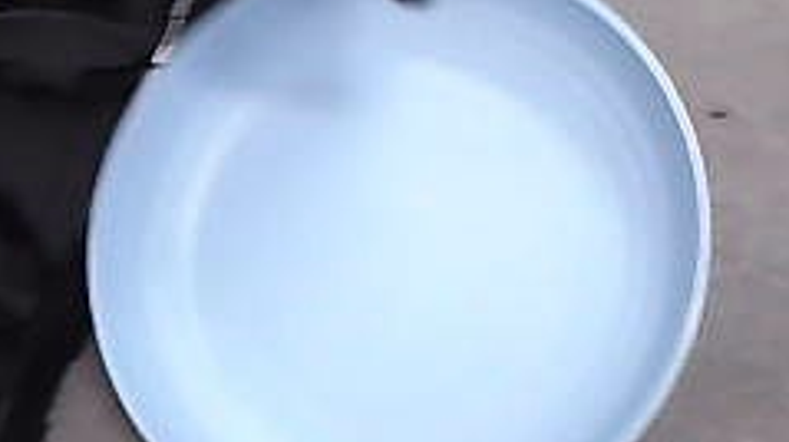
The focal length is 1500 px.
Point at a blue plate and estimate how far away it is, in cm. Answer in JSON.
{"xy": [401, 239], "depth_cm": 51.9}
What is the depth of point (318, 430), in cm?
48.9
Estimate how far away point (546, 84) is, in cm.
52.4
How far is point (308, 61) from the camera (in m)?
0.55
